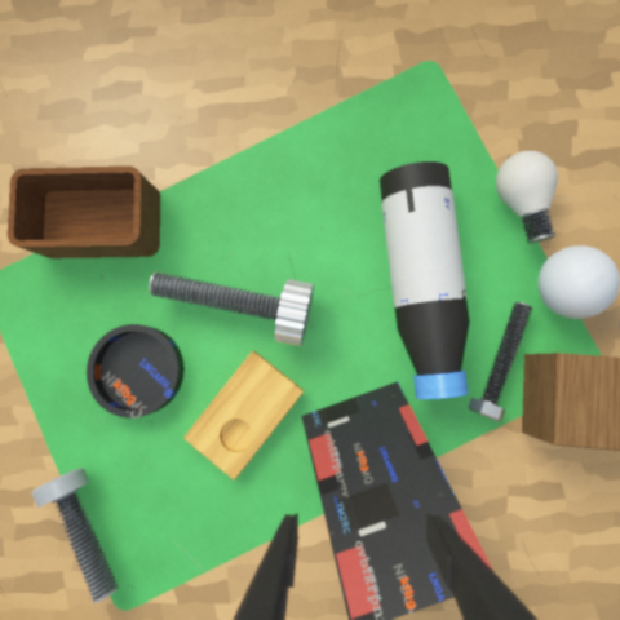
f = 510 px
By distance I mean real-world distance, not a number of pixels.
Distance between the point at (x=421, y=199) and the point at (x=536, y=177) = 7.0 cm
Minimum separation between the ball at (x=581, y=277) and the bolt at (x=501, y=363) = 0.7 cm
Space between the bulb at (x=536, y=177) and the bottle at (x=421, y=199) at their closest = 2.9 cm
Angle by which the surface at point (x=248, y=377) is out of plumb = 90 deg
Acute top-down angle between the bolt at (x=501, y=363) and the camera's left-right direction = 69 deg
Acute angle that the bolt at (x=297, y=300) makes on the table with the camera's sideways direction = 12 deg
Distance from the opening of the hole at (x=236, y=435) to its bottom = 0.6 cm
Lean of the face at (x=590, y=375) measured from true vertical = 90 deg
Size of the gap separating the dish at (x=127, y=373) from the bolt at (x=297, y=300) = 1.9 cm
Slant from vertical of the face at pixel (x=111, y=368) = 90 deg
